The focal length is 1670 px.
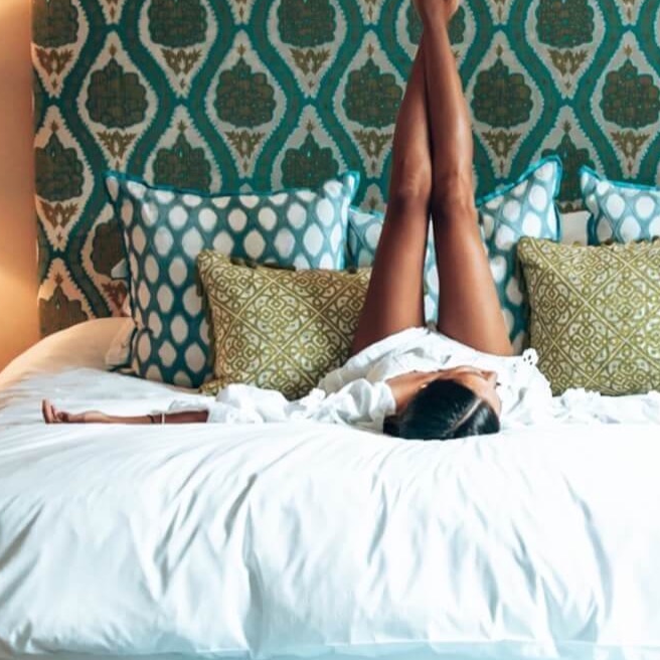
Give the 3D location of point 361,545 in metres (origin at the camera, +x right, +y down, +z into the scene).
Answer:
(0.05, 0.32, 2.46)

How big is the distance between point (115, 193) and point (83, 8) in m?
0.61

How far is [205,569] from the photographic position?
2.46 metres

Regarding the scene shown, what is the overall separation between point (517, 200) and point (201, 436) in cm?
131

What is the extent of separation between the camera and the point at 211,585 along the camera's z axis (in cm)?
245

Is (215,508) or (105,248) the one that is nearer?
(215,508)

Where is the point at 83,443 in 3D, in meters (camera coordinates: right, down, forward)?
(-0.41, 0.19, 2.79)

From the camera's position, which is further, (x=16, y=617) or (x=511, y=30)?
(x=511, y=30)

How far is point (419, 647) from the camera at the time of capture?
241cm

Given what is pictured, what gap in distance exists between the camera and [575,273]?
11.7ft

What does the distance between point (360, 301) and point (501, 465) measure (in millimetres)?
1109

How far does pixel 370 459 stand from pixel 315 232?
1235mm

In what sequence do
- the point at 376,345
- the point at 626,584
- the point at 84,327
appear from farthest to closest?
1. the point at 84,327
2. the point at 376,345
3. the point at 626,584

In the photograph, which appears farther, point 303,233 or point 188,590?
point 303,233

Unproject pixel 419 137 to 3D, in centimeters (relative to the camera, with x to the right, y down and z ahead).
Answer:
(20, -44, 379)

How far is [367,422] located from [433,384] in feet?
0.58

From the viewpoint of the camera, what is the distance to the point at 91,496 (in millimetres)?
2568

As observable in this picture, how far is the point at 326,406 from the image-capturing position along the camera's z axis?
3.15 m

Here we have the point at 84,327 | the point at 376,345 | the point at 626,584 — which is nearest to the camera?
the point at 626,584

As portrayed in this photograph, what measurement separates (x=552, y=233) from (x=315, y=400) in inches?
36.4

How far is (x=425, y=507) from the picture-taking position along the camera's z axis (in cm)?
250

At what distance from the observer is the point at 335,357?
3.58m

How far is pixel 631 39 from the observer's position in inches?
164
